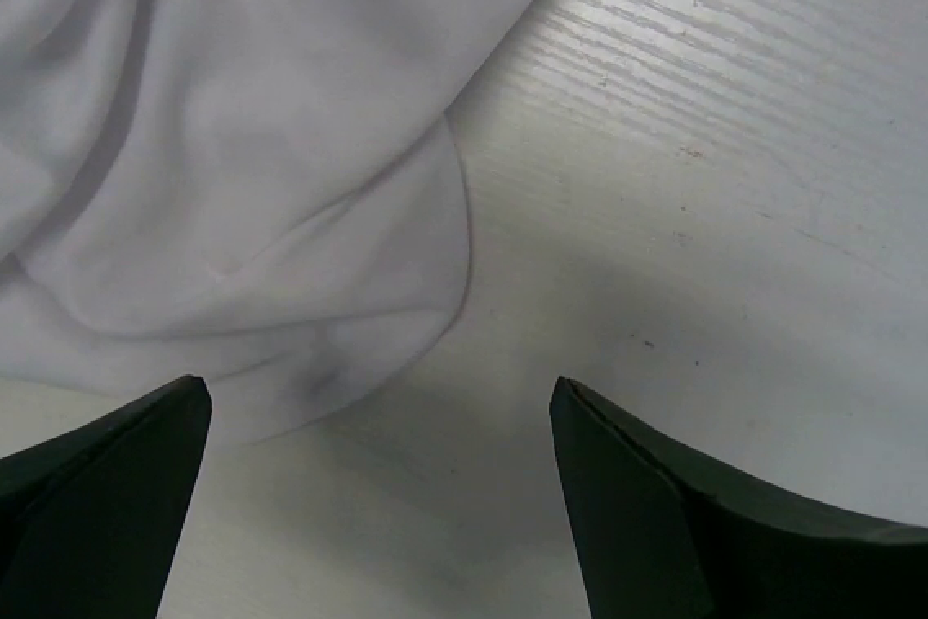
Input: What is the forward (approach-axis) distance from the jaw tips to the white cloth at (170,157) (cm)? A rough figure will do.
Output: 5 cm
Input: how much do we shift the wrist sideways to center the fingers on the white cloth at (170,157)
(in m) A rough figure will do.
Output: Left by 0.05 m
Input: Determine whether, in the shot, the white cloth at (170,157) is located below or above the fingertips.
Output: Above
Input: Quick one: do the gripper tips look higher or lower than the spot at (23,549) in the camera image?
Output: Higher
